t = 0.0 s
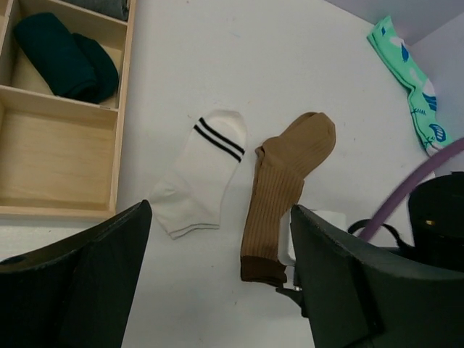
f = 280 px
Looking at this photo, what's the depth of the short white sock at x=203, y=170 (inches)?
About 14.8 inches from the camera.

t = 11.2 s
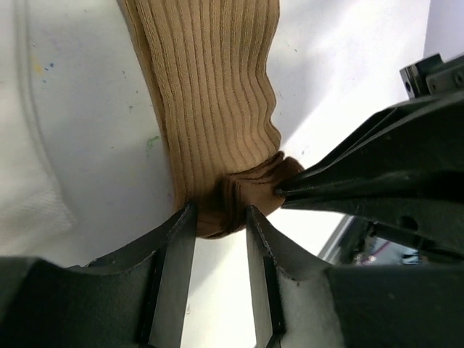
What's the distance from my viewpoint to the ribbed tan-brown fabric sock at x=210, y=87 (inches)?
Its depth is about 5.6 inches.

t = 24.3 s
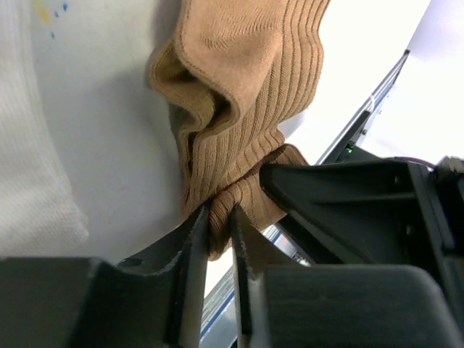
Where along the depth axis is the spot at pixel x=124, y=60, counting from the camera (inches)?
Approximately 2.8 inches.

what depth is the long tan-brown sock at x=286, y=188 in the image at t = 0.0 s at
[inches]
It's about 17.1 inches away.

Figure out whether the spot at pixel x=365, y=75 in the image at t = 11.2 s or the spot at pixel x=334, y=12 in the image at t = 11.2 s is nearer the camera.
The spot at pixel x=334, y=12 in the image at t = 11.2 s sits closer.

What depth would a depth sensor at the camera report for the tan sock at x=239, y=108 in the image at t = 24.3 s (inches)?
That's 3.8 inches.

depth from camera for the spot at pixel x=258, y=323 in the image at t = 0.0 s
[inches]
I'd say 14.5 inches.

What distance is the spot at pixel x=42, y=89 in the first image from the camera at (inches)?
It's roughly 12.1 inches from the lens.

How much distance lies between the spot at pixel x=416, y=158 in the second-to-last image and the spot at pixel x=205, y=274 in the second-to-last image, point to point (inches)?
Straight line: 5.3 inches.

